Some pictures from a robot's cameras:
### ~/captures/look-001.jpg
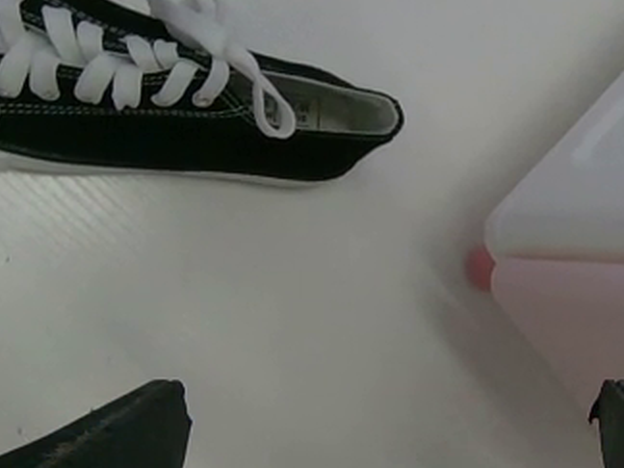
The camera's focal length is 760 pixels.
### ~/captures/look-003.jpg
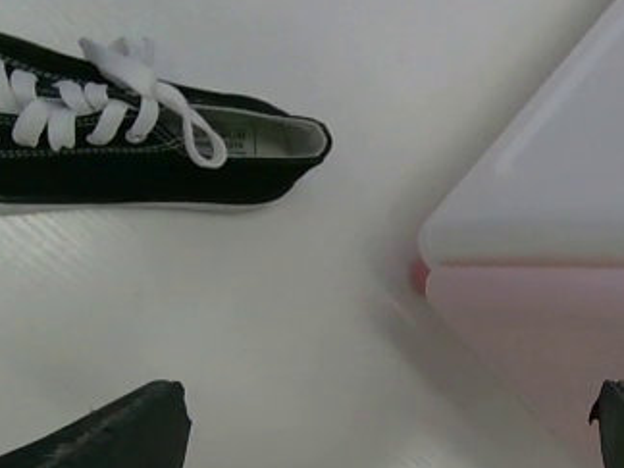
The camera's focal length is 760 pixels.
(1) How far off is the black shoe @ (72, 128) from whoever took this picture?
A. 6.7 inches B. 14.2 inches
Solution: B.
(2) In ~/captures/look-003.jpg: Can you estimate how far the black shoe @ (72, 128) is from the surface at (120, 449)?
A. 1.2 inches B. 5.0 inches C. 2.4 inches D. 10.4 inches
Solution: D.
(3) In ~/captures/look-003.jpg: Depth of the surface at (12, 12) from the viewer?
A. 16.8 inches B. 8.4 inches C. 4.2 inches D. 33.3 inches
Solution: A.
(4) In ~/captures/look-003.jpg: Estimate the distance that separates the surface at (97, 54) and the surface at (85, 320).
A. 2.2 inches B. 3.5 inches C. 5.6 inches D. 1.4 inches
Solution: C.
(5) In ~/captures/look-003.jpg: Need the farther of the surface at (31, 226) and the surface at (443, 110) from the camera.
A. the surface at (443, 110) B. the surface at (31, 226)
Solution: A.
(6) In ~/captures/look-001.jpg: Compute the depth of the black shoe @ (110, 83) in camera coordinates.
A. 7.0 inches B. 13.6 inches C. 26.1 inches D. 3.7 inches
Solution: B.
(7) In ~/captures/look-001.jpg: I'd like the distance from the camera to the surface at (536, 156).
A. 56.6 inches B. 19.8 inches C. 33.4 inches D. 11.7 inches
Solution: B.
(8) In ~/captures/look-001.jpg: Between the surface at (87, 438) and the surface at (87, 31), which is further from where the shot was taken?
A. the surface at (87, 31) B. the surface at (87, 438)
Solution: A.
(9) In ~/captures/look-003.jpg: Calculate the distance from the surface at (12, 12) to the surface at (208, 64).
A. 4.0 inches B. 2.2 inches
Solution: A.
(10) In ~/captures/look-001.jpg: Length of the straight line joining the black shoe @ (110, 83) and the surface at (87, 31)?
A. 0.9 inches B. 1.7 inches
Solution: A.
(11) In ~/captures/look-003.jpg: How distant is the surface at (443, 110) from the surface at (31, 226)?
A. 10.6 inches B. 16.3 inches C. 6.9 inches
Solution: A.
